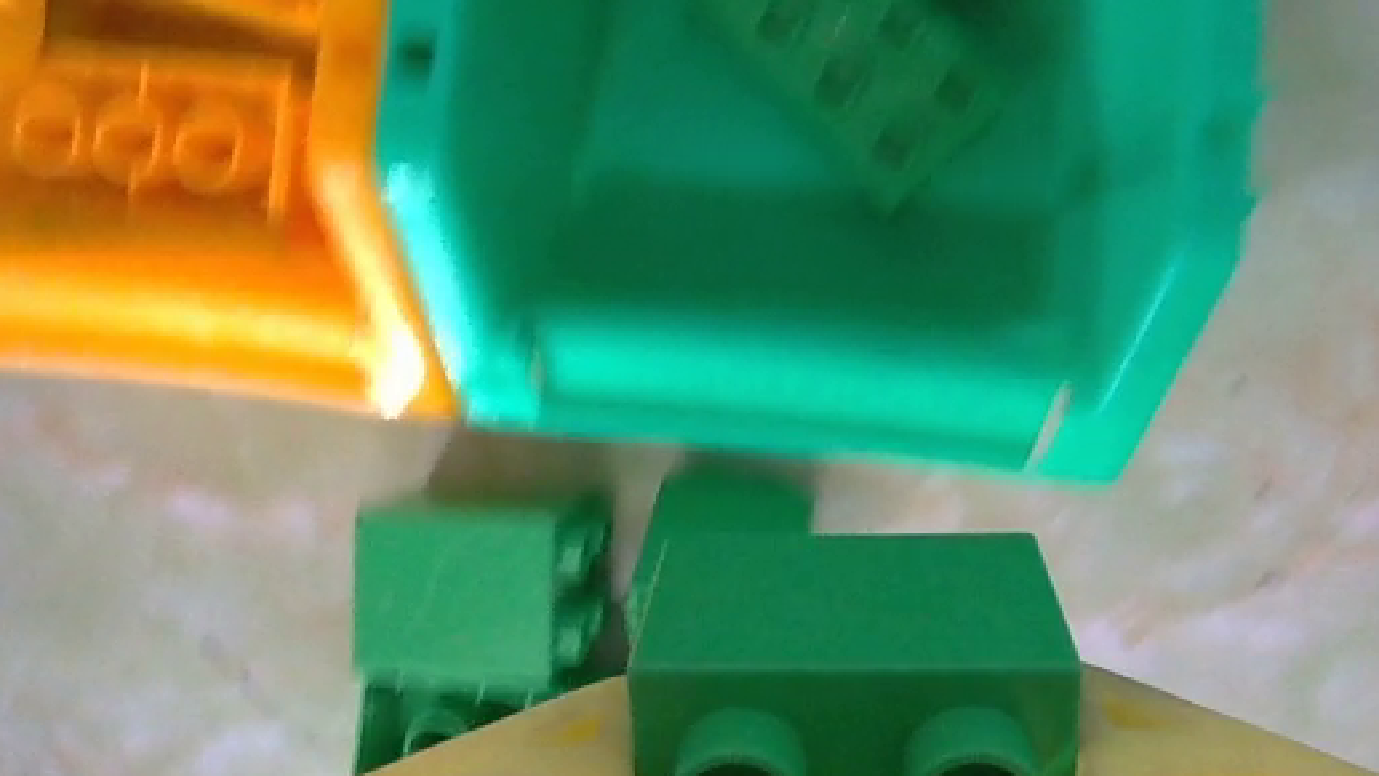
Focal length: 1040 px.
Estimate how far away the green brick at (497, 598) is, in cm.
19.5
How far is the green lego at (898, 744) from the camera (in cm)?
7.3
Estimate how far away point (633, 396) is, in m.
0.186
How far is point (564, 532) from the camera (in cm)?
19.7
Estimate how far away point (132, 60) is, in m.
0.202
